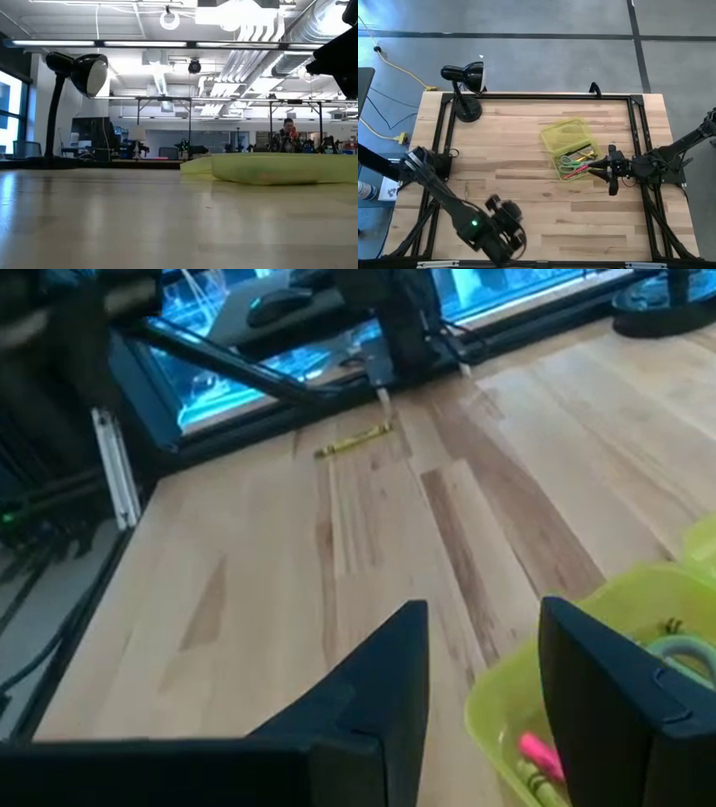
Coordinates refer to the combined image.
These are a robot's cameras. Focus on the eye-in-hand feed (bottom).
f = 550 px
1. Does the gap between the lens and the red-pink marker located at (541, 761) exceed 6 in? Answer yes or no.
yes
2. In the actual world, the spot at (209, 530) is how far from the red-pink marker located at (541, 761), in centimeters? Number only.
40.9
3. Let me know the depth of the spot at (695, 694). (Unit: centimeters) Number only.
6.1
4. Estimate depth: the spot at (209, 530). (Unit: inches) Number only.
22.2
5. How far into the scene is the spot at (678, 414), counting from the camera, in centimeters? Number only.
42.8
